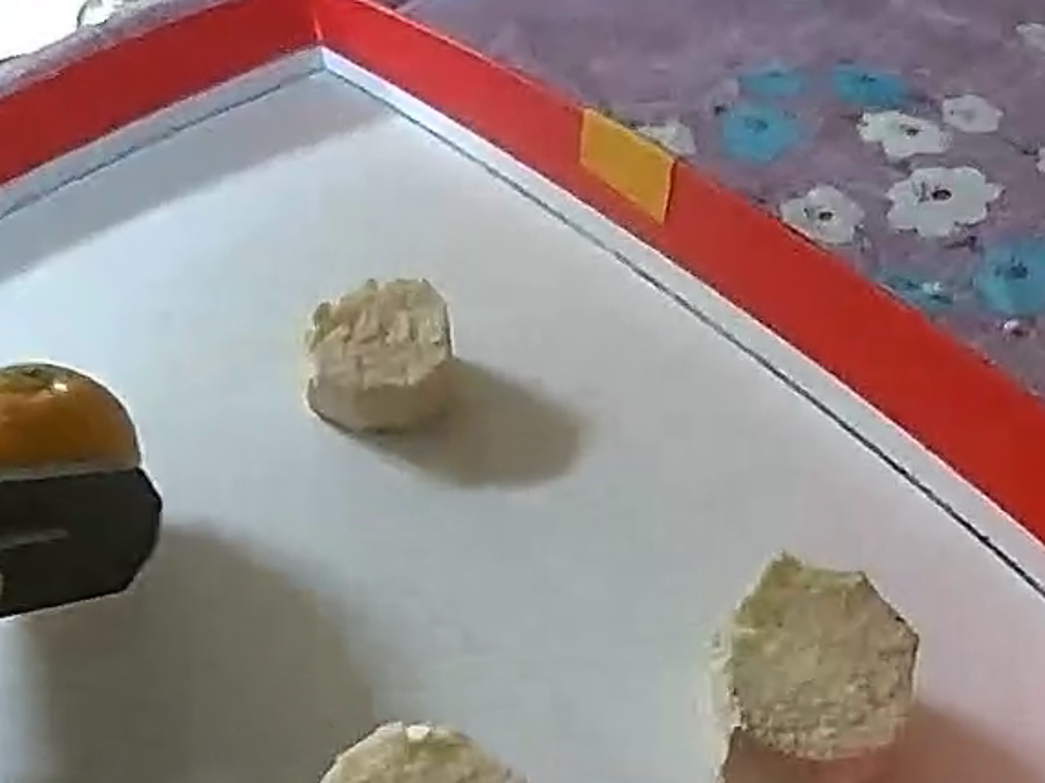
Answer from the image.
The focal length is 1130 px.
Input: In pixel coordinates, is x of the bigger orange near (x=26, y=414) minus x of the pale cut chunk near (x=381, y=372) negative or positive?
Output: Negative.
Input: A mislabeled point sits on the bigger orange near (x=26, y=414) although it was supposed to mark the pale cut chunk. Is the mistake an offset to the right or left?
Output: Left.
